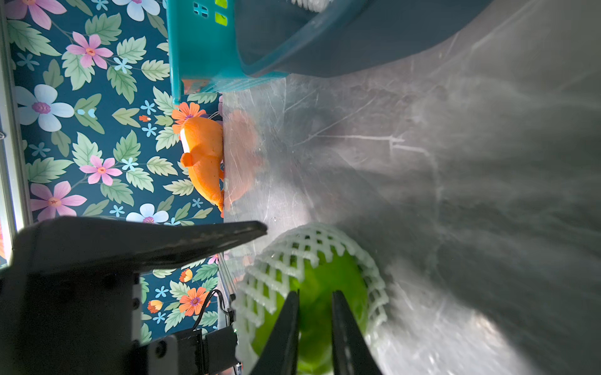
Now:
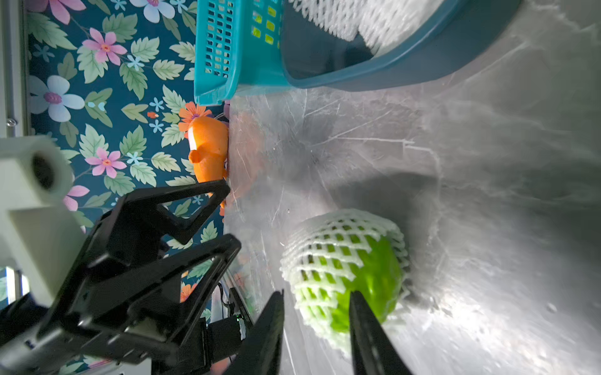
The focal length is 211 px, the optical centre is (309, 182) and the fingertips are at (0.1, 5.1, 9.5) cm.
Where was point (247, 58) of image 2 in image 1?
[191, 46]
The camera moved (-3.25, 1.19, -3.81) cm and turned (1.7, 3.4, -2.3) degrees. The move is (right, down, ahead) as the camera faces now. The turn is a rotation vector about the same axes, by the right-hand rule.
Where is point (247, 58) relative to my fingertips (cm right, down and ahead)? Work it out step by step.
In image 1: (191, 46)
Lens distortion: small
With the camera's turn undone = (191, 46) rotated by (-1.7, -3.4, 2.3) degrees = (182, 45)
Parallax in x = 182 - 247 = -65 px
Pixels from centre = 182 - 309 = -127 px
Depth = (focal length × move right - pixels from centre × move ahead) / parallax = (211 × (-3.25) - (-127) × (-3.81)) / (-65) = (-685.75 - 483.87) / (-65) = -1169.62 / (-65) = 18.0 cm
Right of the camera ≈ -5.4 cm
Down from the camera ≈ -9.9 cm
Offset = (right, down, depth) - fingertips = (-5.4, -9.9, 18.0) - (0.1, 5.1, 9.5) = (-5.5, -15.0, 8.5) cm
Would the fingertips close on that exact spot? no
